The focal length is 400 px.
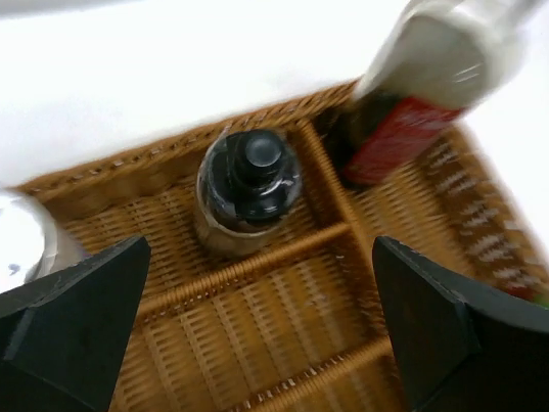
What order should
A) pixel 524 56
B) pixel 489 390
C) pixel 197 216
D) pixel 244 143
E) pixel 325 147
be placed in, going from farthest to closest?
pixel 524 56 > pixel 325 147 > pixel 197 216 > pixel 244 143 > pixel 489 390

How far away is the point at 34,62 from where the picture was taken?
349 mm

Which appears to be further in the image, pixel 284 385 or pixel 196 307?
pixel 196 307

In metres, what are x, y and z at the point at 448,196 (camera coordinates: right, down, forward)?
(0.152, -0.008, 0.348)

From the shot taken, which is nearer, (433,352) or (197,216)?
(433,352)

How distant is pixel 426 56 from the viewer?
0.197 m

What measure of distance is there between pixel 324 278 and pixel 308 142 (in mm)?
111

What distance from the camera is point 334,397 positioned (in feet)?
0.983

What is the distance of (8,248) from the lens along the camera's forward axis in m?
0.154

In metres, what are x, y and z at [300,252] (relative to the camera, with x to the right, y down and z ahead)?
(0.019, 0.033, 0.290)

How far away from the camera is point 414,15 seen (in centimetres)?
19.9

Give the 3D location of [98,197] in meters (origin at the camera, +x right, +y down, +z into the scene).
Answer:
(-0.128, -0.006, 0.288)

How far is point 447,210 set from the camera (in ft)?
1.162

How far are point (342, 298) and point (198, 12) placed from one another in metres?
0.309

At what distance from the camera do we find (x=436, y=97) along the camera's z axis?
0.208 m

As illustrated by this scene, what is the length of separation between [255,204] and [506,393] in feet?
0.542

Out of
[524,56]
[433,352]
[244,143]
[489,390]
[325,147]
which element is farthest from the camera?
[524,56]

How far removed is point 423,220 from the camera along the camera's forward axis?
0.358m

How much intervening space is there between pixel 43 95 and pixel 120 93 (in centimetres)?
6.4

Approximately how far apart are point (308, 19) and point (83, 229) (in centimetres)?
30.5

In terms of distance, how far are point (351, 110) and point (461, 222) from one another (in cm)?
14.8

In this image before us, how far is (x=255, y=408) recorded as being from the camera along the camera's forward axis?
0.245 meters
